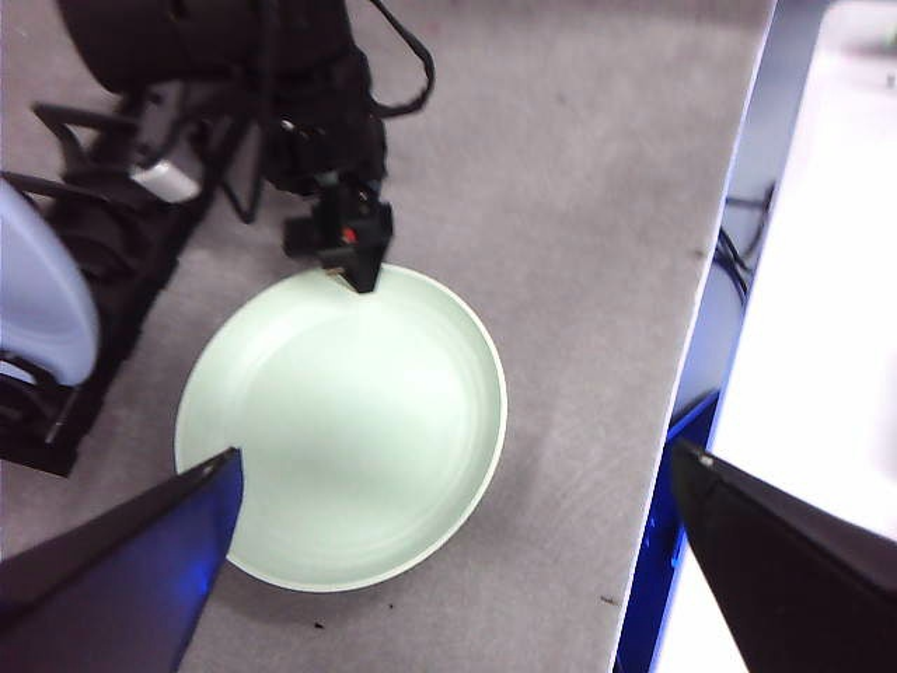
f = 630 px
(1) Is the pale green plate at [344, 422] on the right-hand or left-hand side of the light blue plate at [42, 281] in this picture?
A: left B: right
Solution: B
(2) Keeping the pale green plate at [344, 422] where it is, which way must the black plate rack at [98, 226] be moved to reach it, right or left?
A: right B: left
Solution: A
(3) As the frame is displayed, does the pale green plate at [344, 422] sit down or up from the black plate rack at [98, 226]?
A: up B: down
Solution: B
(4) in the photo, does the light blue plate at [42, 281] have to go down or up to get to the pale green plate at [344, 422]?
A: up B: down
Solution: B
